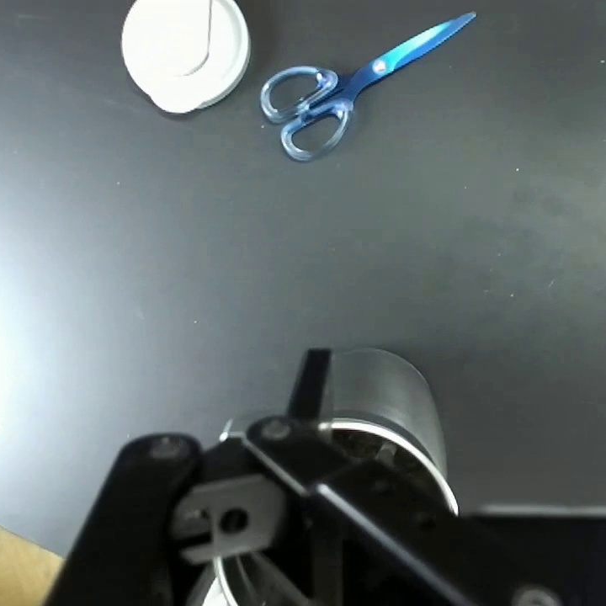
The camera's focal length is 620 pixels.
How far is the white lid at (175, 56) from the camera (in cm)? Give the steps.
Real size ~ 8.5 cm
Endpoints: (124, 56), (248, 56)
Size in the image = 248 - 124 = 124 px
Depth = focal length * real size / size in the image = 620 * 8.5 / 124 = 42.5 cm
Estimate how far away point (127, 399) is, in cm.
44.2
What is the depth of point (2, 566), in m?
1.20
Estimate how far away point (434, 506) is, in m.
0.09
